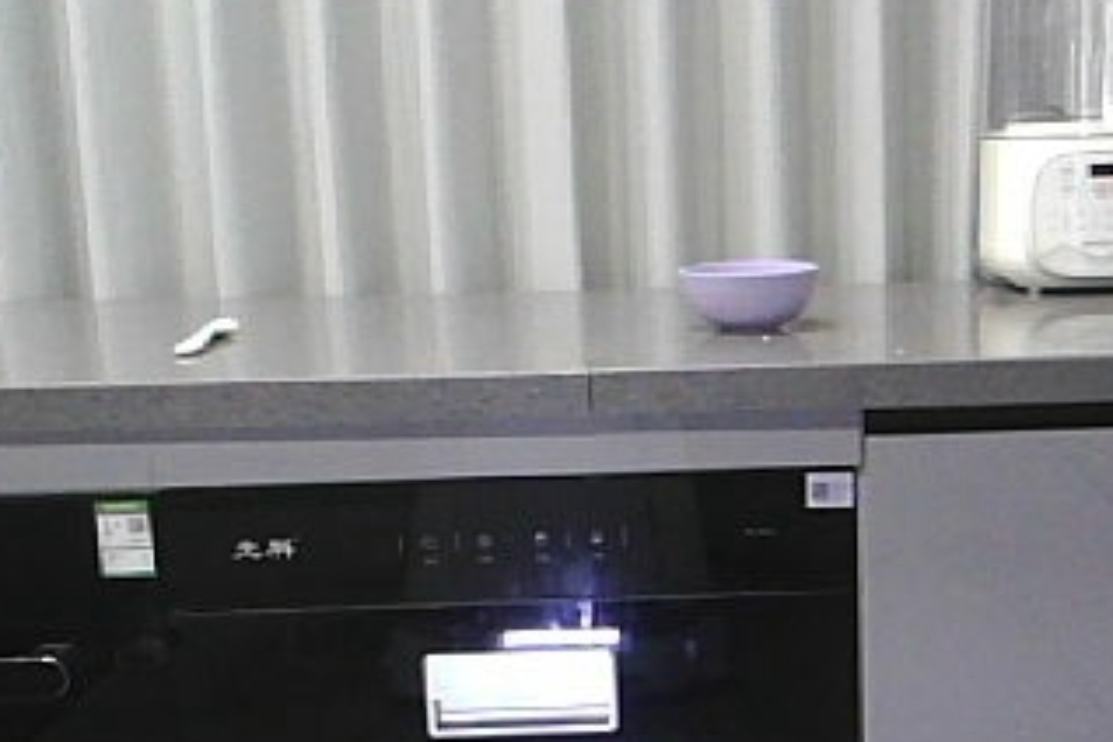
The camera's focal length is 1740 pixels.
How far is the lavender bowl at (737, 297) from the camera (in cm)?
160.2
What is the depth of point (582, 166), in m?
2.007
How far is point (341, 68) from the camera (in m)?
1.975
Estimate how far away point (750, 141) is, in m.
2.009
